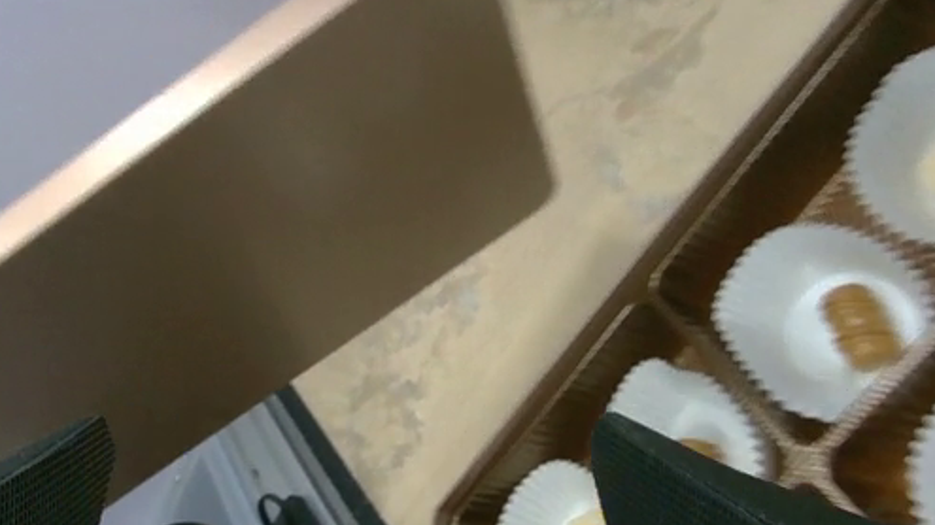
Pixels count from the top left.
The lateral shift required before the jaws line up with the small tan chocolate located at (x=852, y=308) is one hundred eighty-eight millimetres to the right.
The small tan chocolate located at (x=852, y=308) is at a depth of three hundred seven millimetres.
